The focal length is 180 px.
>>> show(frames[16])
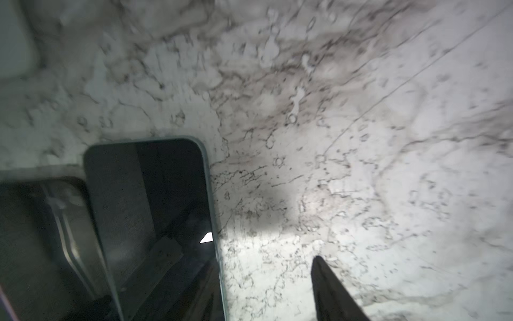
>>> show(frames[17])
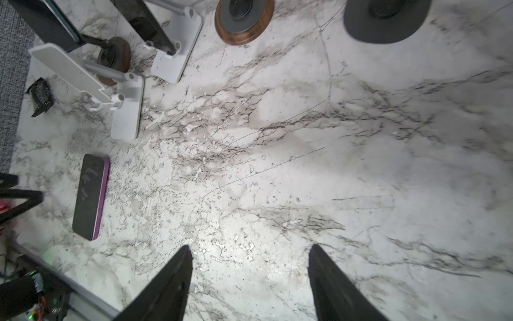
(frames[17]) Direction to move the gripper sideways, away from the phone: right.
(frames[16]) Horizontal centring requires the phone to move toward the right.
